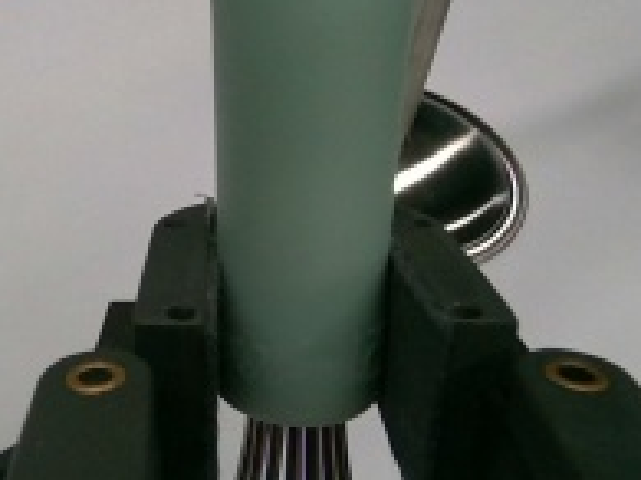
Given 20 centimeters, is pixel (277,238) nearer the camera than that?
yes
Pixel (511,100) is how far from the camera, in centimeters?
43.8 centimeters or so.
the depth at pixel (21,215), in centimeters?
Its depth is about 31.2 centimeters.
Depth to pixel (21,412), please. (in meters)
Pixel (21,412) sits about 0.248 meters away.
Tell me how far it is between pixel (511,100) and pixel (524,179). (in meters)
Roughly 0.073 meters in a straight line.
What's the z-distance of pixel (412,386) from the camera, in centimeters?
8.6 centimeters, roughly.
